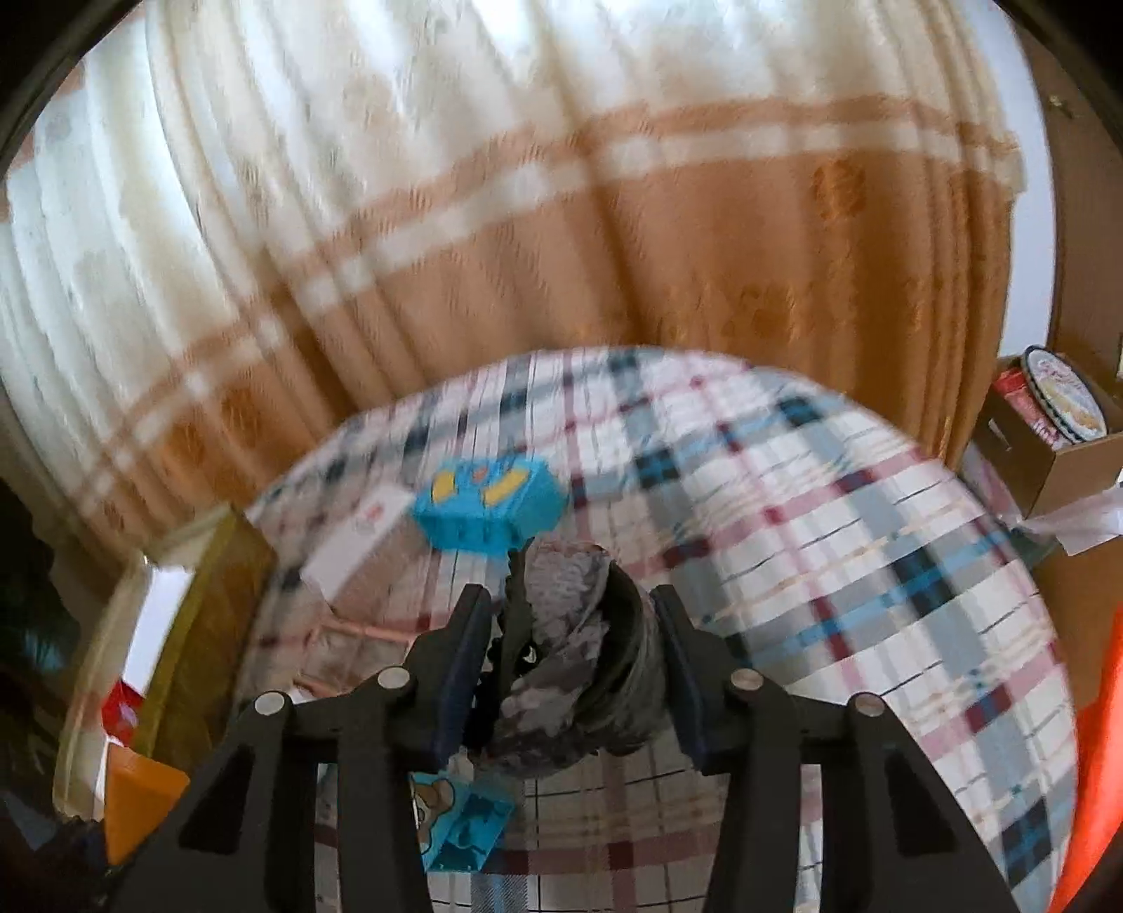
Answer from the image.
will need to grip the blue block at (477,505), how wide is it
2 in.
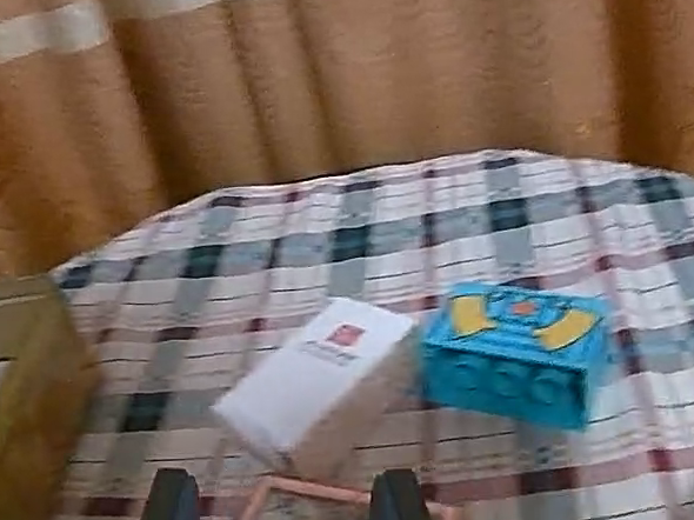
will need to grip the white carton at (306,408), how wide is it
2 in.
